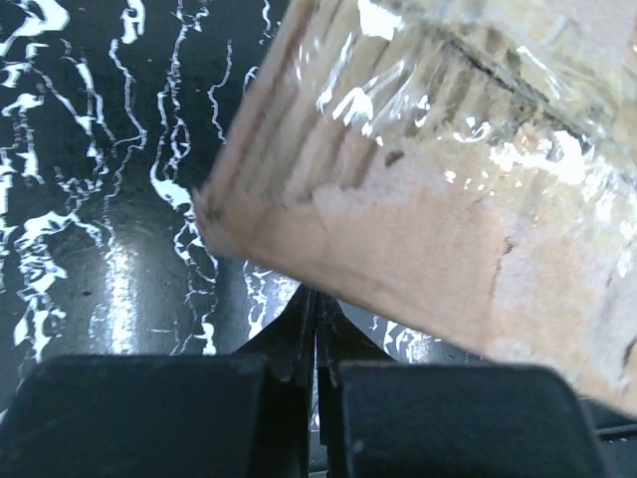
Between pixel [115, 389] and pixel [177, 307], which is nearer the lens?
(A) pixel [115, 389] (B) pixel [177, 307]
(A) pixel [115, 389]
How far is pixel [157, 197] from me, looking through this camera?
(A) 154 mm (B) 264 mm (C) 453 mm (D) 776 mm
(B) 264 mm
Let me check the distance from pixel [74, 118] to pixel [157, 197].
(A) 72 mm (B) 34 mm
(A) 72 mm
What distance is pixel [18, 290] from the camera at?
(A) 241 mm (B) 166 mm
(A) 241 mm
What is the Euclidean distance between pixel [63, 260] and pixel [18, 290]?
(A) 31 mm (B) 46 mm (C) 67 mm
(A) 31 mm
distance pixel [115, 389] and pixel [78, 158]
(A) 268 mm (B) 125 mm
(A) 268 mm
